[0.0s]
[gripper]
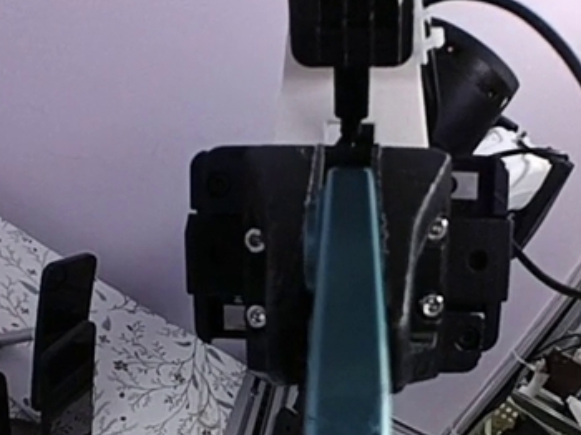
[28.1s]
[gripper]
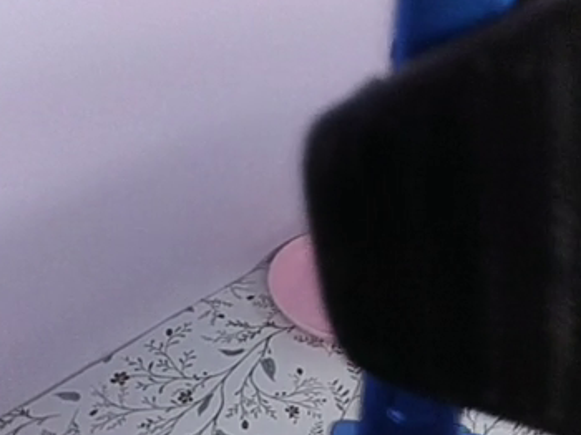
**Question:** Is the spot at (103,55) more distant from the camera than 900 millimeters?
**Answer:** Nope.

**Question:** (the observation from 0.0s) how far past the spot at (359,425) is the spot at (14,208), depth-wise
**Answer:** The extra depth of the spot at (14,208) over the spot at (359,425) is 741 millimeters.

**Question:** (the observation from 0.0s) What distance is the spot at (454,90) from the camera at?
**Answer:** From the lens, the spot at (454,90) is about 226 millimeters away.

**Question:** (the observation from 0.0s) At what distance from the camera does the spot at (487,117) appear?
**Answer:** Along the camera's viewing axis, the spot at (487,117) is 231 millimeters out.

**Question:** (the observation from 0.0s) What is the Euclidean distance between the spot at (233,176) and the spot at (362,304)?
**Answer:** distance from the spot at (233,176) to the spot at (362,304) is roughly 91 millimeters

